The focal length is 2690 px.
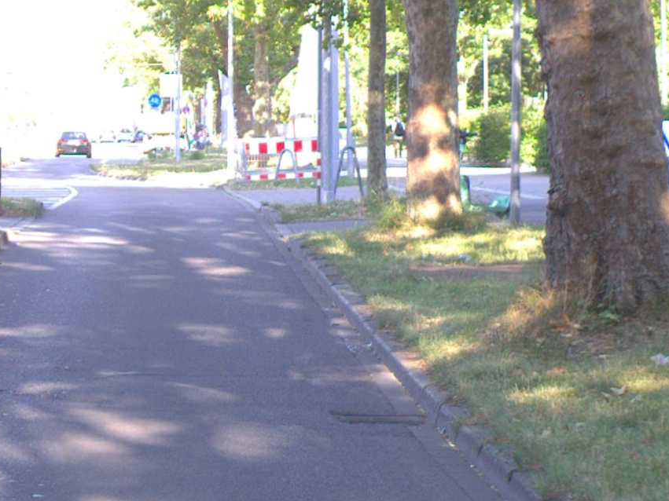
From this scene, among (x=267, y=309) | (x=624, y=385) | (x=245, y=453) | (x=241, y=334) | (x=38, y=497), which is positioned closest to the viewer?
(x=38, y=497)

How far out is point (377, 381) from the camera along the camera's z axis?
17.1m

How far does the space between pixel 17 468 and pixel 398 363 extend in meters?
6.48

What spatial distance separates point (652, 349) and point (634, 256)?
77 centimetres

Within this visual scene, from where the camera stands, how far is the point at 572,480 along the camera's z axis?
36.2 ft

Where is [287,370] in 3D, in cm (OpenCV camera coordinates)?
(-31, 78, 1755)

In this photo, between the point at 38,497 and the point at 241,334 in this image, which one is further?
the point at 241,334

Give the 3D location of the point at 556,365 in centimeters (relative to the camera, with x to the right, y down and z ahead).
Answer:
(131, 68, 1605)

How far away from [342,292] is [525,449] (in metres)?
12.0

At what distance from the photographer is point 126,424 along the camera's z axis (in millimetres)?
14374

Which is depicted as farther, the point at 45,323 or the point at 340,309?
the point at 340,309

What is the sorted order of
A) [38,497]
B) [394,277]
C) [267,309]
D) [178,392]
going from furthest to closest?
[394,277], [267,309], [178,392], [38,497]

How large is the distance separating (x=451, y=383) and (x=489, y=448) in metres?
2.78

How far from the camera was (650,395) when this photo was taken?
1456 centimetres

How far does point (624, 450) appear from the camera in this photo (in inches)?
480

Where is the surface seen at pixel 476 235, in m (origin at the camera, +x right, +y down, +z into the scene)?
(1.56, -0.17, 29.80)

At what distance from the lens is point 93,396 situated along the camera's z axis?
15.7 meters

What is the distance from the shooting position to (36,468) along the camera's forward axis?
1225 centimetres

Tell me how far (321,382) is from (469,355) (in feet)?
3.15

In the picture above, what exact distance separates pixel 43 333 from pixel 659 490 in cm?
976

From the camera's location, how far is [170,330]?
66.7ft

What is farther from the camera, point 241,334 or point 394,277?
point 394,277

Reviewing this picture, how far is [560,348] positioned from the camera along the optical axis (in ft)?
53.7
